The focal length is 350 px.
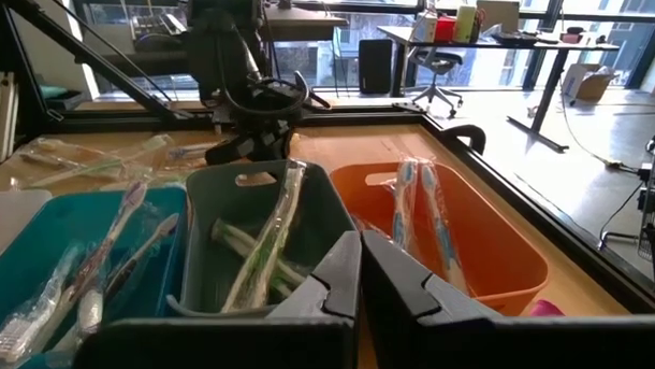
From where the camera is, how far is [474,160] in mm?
573

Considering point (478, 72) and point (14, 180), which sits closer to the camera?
point (14, 180)

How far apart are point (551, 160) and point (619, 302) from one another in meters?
2.724

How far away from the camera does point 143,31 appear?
1041 mm

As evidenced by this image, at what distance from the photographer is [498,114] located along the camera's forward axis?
347.3 centimetres

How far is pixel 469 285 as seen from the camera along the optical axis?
13.35 inches

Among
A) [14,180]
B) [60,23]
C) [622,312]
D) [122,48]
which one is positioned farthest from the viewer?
[122,48]

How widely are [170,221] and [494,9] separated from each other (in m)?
2.770

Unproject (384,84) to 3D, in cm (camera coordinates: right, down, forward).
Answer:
(56.9, -98.6, 343.0)

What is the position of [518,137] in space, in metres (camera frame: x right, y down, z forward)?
(1.675, -0.416, 3.026)

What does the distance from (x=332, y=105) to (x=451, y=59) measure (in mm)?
2958

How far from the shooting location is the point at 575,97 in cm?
369.9

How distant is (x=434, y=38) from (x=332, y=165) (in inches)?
79.23

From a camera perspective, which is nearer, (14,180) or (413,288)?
(413,288)

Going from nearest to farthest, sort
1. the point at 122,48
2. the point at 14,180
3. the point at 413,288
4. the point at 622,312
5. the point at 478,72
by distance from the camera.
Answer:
1. the point at 413,288
2. the point at 622,312
3. the point at 14,180
4. the point at 122,48
5. the point at 478,72

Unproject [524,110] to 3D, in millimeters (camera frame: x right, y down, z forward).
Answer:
(2032, -764, 3544)

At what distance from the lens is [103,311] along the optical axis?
0.289 metres

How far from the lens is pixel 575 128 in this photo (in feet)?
10.480

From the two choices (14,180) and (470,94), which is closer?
(14,180)

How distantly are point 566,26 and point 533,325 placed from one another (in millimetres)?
4745

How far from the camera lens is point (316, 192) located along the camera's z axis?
0.376m

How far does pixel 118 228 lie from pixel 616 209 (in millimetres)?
2610

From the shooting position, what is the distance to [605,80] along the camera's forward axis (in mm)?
3644
